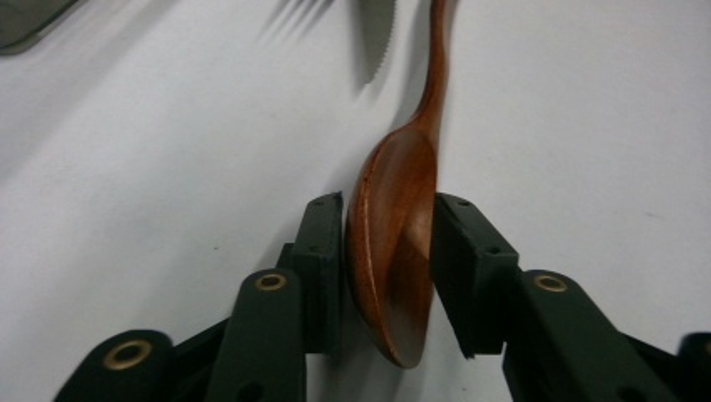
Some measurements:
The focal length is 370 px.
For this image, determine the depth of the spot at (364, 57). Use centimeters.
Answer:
14.7 centimeters.
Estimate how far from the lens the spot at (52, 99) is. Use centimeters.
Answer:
12.4 centimeters.
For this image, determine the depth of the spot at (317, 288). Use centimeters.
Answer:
6.9 centimeters.
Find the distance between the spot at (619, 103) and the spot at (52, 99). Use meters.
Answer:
0.218 meters.
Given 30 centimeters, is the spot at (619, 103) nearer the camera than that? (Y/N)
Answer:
Y.
